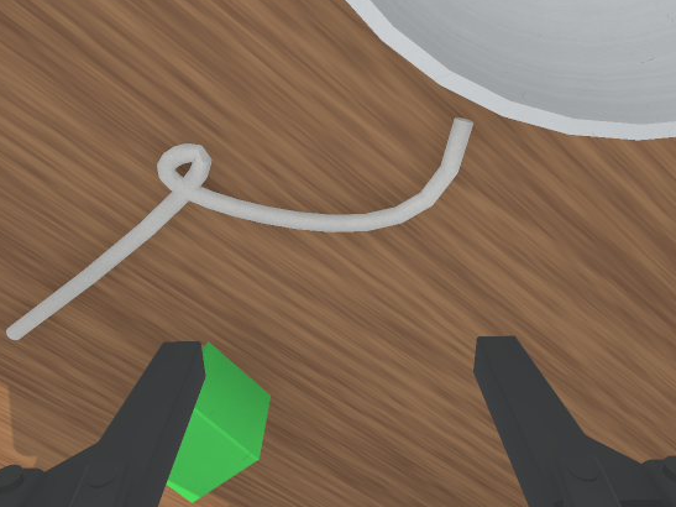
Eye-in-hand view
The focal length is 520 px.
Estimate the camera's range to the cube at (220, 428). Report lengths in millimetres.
163 millimetres, roughly.
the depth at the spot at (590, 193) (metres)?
The spot at (590, 193) sits about 0.162 metres away.
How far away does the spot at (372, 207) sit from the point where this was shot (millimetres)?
164 millimetres or so.
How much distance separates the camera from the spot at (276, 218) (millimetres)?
The spot at (276, 218) sits about 160 millimetres away.
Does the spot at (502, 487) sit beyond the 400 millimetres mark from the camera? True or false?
false
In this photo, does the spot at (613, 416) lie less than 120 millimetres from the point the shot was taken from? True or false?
false
